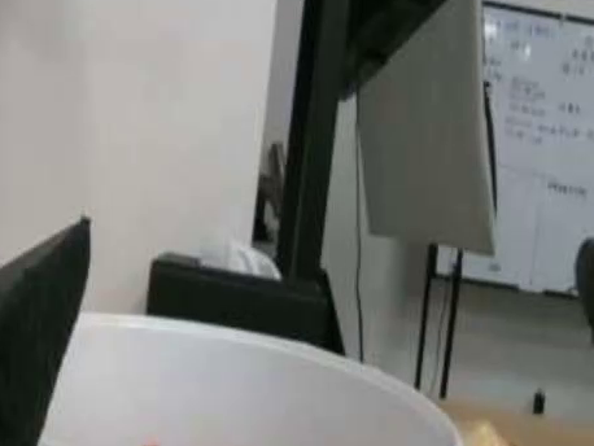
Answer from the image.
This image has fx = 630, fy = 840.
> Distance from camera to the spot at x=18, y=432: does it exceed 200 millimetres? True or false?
False
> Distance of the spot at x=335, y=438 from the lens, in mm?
366 millimetres, roughly.
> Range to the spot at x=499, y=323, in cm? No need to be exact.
It's roughly 313 centimetres from the lens.
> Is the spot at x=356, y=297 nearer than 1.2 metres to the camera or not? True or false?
False
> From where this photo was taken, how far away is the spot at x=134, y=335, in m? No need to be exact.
Roughly 0.39 metres.
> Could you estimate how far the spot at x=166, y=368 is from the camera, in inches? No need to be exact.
I'd estimate 15 inches.
